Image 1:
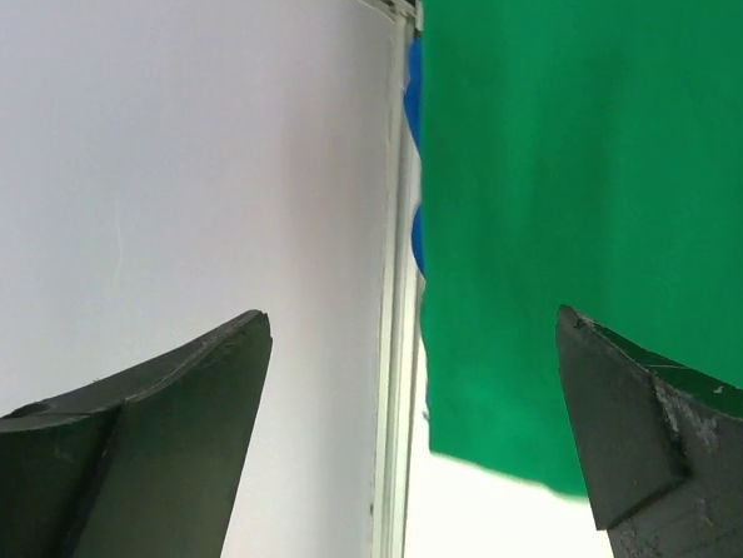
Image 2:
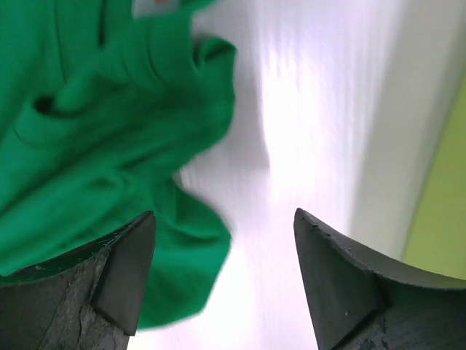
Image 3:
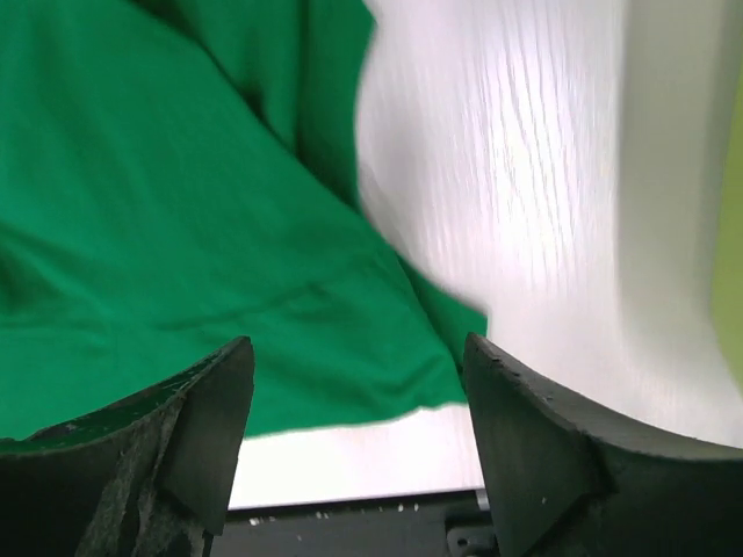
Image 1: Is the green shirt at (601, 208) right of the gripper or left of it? right
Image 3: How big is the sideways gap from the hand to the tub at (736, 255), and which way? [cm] right 16.8 centimetres
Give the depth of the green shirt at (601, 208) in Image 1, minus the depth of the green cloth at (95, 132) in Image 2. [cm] 3.7 centimetres
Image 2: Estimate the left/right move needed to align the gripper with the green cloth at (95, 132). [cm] left 7.3 centimetres
